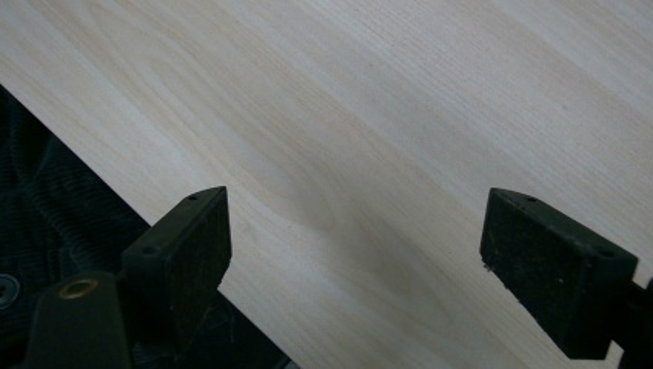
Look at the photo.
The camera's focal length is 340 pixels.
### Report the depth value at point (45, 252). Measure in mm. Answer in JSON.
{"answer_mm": 199}

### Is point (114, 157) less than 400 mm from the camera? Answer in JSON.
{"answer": true}

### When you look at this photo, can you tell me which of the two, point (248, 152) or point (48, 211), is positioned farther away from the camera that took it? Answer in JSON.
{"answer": "point (48, 211)"}

